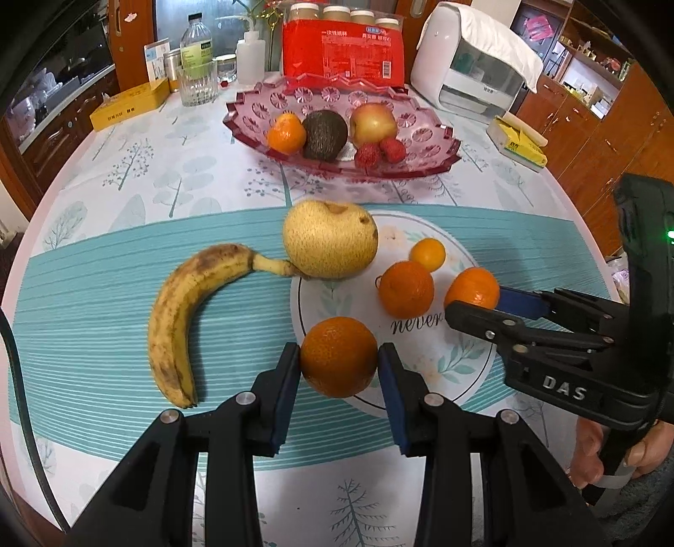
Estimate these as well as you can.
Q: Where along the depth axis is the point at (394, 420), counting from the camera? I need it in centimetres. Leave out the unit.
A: 8.1
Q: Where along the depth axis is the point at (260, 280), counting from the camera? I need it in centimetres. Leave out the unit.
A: 20.8
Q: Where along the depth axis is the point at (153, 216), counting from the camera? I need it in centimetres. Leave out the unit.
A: 22.1
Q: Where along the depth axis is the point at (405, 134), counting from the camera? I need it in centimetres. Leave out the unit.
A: 30.7
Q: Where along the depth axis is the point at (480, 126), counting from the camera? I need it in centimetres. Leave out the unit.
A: 48.0
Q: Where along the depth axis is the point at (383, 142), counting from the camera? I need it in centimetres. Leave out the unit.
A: 26.9
